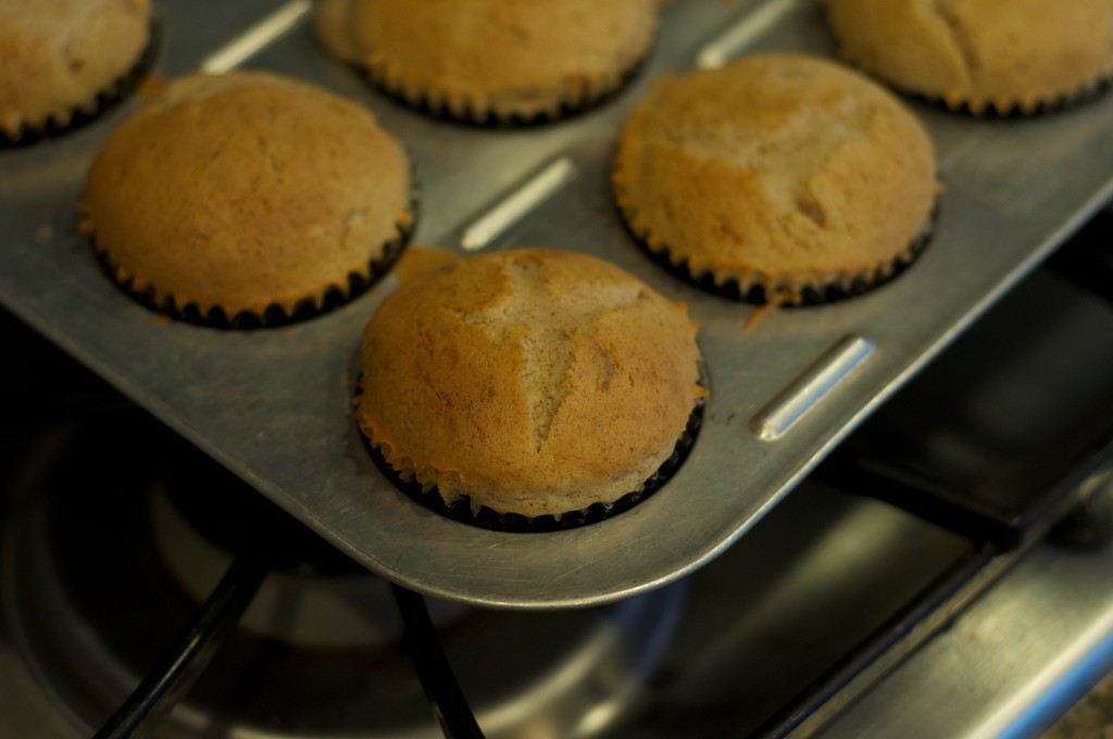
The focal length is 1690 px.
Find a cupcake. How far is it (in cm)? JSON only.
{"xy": [528, 386], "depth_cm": 34.3}
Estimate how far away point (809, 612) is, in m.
0.385
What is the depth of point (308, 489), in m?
0.349
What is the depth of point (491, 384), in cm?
34.2
